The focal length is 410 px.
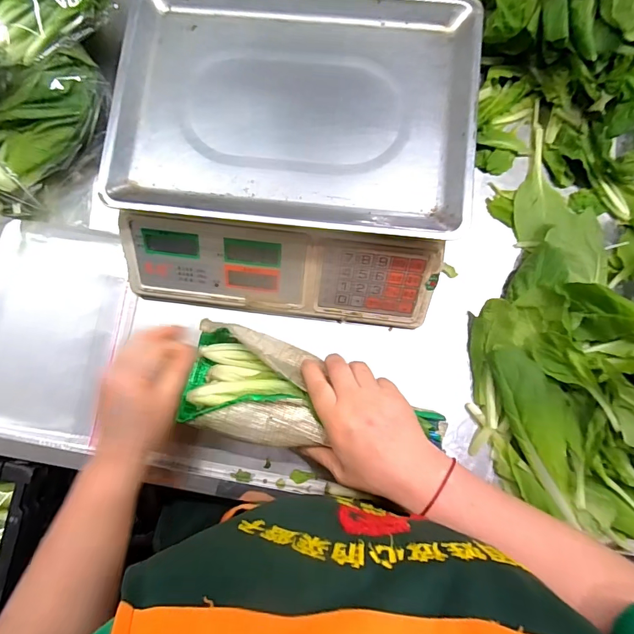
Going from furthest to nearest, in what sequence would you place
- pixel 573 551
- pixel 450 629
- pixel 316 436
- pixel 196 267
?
pixel 196 267
pixel 316 436
pixel 573 551
pixel 450 629

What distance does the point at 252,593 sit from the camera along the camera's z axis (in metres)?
0.216

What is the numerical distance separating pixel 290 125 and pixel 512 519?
386 mm

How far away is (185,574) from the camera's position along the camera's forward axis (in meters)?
0.234

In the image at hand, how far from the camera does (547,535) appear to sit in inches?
11.92

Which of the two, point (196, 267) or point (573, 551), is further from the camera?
point (196, 267)

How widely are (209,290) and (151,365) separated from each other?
0.120 meters

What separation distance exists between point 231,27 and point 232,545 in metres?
0.462

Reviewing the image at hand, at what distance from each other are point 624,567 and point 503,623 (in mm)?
151

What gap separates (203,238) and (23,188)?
0.235 meters

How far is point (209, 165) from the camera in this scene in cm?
38.7

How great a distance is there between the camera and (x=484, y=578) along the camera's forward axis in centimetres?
22.3

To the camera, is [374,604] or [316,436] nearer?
[374,604]

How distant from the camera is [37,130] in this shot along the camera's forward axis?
1.438ft

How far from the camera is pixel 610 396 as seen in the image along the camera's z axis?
41.5cm

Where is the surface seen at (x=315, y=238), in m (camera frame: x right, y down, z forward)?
(-0.002, -0.076, 0.402)

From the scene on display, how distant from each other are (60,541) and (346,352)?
0.627m

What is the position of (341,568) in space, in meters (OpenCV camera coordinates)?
(0.014, 0.144, 0.235)

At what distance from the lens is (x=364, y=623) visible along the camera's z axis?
201 millimetres

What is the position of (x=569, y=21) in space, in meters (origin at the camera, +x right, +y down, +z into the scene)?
(0.251, -0.296, 0.429)

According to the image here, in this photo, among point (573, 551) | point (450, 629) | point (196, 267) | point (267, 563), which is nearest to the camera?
point (450, 629)

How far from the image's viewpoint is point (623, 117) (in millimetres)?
441
